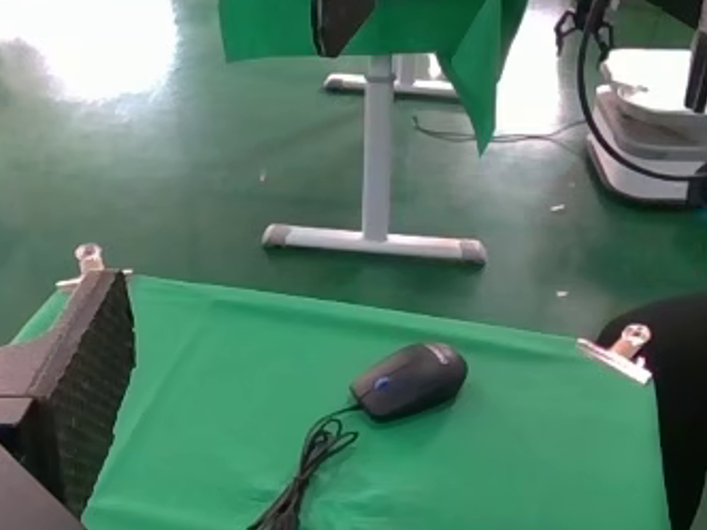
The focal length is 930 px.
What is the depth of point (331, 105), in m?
3.40
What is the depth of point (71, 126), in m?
3.18
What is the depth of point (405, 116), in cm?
335.7
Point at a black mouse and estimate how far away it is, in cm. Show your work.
Location: (412, 377)
Edges: (354, 403), (463, 359)
Apparent size = √((463 - 354)² + (403 - 359)²) = 118 px
Physical size ≈ 10.5 cm
Depth = focal length × physical size / apparent size = 930 × 10.5 / 118 = 82.8 cm
